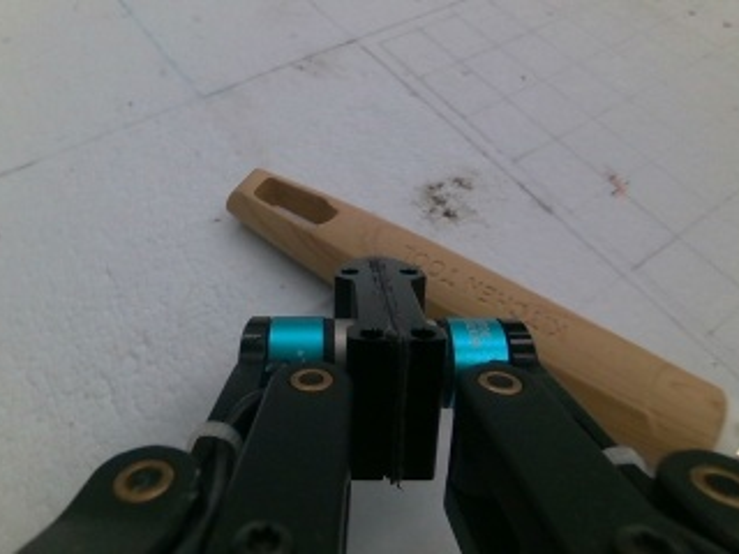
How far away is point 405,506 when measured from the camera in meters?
0.104

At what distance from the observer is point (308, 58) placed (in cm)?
18.0

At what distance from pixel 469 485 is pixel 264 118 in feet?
0.427

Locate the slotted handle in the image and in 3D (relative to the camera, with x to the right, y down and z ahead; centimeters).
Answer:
(587, 363), at (4.2, 1.7, 10.1)

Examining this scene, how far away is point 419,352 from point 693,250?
116 mm

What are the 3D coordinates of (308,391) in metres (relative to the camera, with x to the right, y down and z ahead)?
(-0.008, 0.016, 0.068)

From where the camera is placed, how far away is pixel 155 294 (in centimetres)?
12.3

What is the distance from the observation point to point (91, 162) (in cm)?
14.2

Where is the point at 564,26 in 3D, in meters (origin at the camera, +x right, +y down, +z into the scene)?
(0.078, -0.101, 0.209)

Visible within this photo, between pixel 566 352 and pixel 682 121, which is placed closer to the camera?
pixel 566 352

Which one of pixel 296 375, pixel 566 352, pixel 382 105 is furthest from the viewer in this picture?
pixel 382 105

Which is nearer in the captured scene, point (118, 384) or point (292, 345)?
point (292, 345)

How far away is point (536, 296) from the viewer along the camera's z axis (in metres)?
0.104

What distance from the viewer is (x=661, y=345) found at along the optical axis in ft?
0.438

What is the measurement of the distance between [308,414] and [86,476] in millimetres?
66

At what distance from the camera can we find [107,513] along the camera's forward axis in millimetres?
49

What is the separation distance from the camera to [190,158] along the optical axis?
0.485 ft

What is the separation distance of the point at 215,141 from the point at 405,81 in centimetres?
7.1
